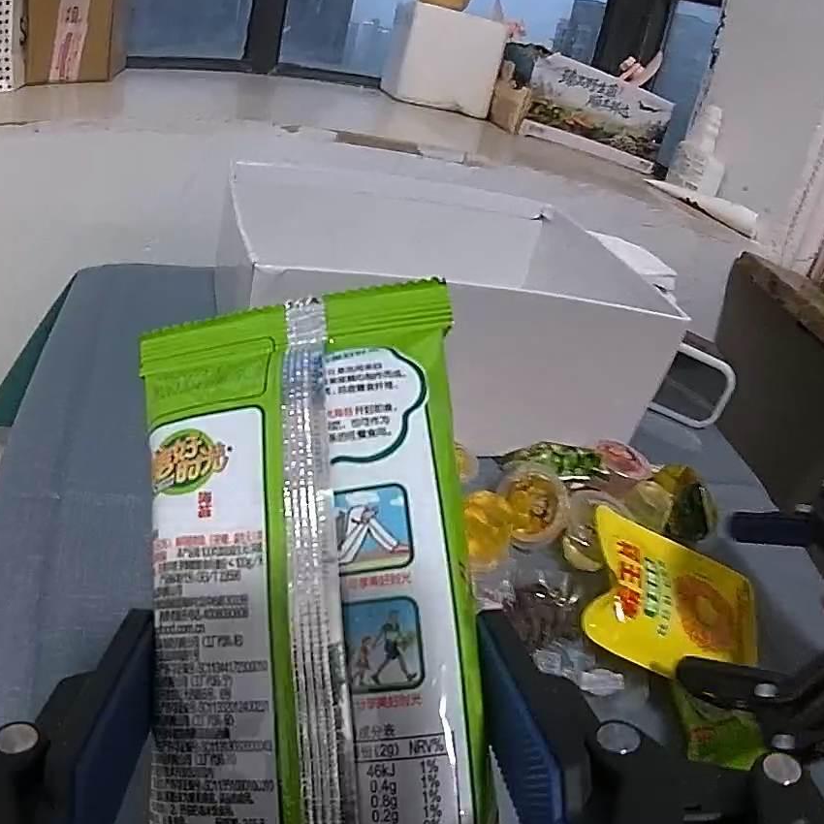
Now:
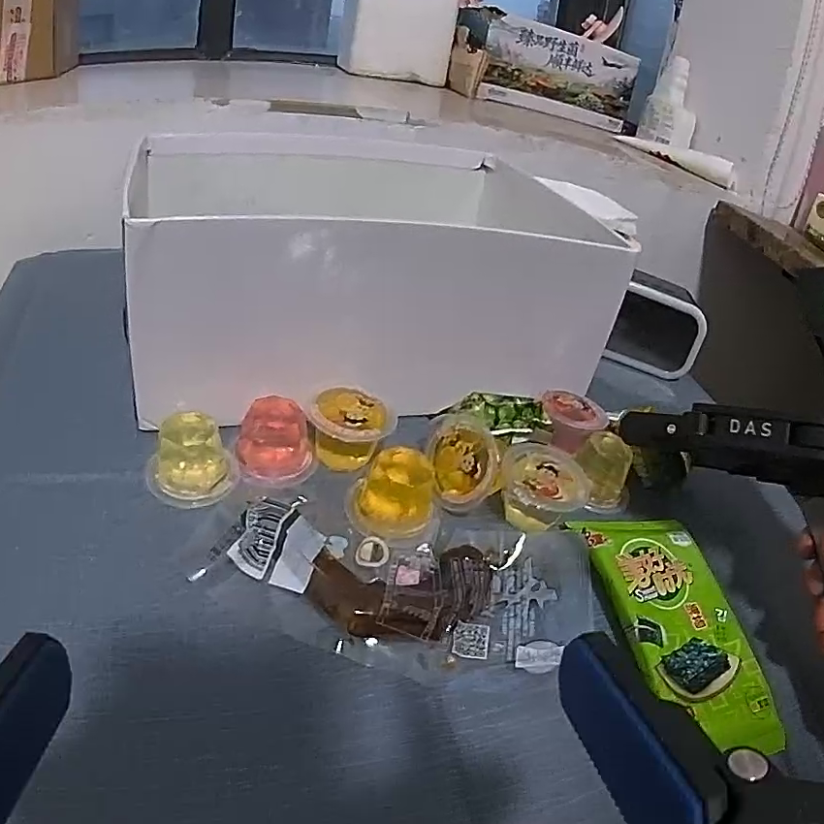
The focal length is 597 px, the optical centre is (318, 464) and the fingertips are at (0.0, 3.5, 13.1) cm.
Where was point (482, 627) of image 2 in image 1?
[553, 655]
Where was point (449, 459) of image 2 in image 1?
[521, 502]
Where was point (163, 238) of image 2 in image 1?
[289, 285]
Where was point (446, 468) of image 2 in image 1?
[518, 510]
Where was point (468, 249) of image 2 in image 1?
[546, 313]
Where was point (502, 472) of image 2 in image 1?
[568, 516]
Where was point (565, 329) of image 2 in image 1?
[619, 386]
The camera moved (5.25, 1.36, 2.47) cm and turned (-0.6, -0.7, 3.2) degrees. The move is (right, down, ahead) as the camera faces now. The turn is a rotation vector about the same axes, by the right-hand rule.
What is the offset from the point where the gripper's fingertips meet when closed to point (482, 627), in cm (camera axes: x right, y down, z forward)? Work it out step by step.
Match in image 1: (553, 655)
Lens distortion: too large to triangulate
Depth ≈ 24.3 cm
Right of the camera ≈ 7.0 cm
Down from the camera ≈ 7.0 cm
Offset = (right, down, depth) - fingertips = (7.0, 7.0, 24.3) - (0.0, 3.5, 13.1) = (7.0, 3.5, 11.2) cm
Between the fingers? no
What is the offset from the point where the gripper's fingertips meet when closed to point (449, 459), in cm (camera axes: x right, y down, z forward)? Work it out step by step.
Match in image 1: (521, 502)
Lens distortion: too large to triangulate
Depth ≈ 29.2 cm
Right of the camera = (x - centre x) × depth / focal length = (449 - 318) × 29.2 / 597 = 6.4 cm
Down from the camera = (y - centre y) × depth / focal length = (459 - 464) × 29.2 / 597 = -0.2 cm
Offset = (right, down, depth) - fingertips = (6.4, -0.2, 29.2) - (0.0, 3.5, 13.1) = (6.4, -3.7, 16.1) cm
Between the fingers? no
